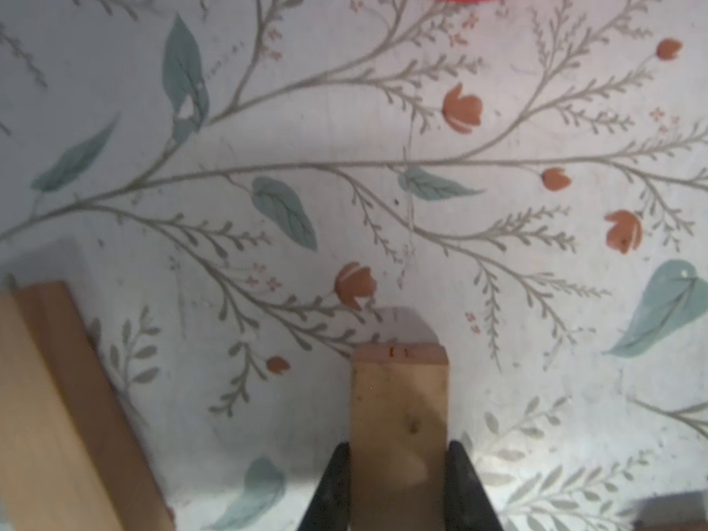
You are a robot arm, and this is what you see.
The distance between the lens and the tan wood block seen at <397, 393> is 8.8 centimetres.
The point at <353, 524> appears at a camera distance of 9.1 centimetres.
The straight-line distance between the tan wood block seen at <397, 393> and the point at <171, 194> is 7.7 centimetres.
